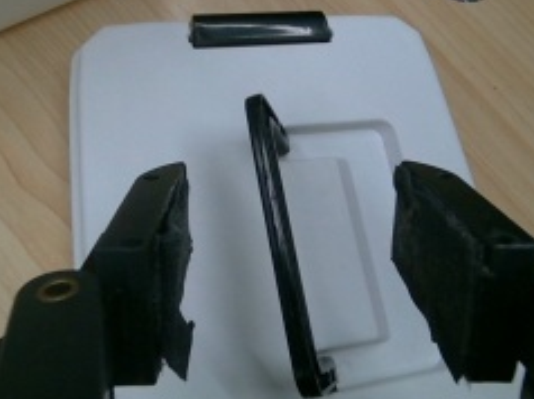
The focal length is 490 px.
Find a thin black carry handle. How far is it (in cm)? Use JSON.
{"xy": [315, 375], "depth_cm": 15.6}
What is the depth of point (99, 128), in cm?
20.8
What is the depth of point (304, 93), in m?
0.23
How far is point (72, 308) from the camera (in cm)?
6.3
